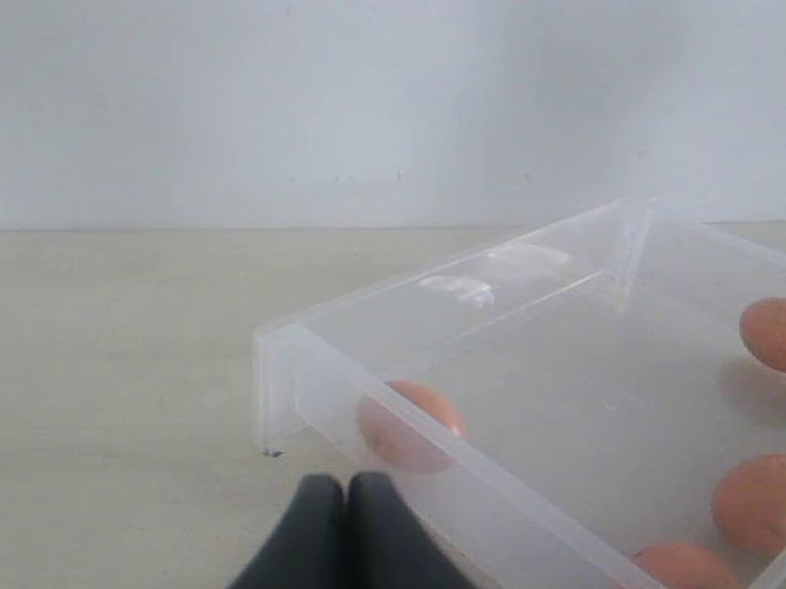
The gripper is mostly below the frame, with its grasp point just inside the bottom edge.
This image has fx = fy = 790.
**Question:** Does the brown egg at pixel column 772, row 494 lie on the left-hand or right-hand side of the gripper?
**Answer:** right

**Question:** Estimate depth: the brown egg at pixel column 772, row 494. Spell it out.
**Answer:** three hundred three millimetres

